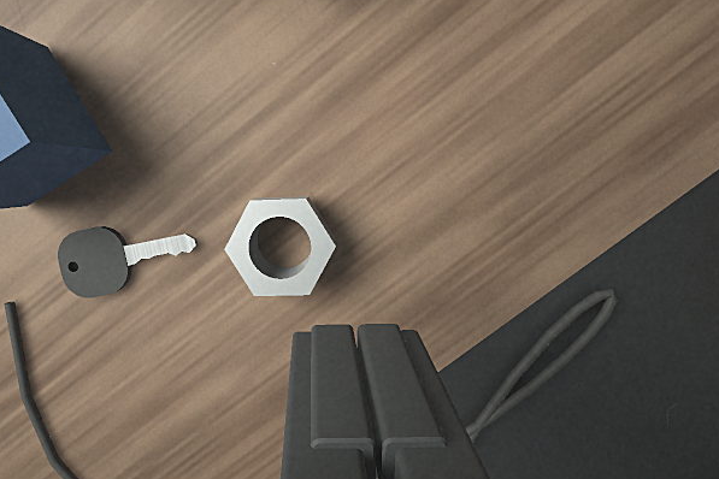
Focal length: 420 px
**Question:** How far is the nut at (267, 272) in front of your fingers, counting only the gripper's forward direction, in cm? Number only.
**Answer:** 3.9

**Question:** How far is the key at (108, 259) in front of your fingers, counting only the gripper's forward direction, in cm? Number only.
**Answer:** 5.1

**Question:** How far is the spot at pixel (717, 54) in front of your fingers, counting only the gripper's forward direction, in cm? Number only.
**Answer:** 5.4

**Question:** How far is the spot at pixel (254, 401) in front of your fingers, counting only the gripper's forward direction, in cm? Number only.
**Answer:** 4.4

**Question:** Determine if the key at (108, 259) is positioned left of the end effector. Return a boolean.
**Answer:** true

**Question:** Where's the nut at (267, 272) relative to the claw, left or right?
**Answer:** left

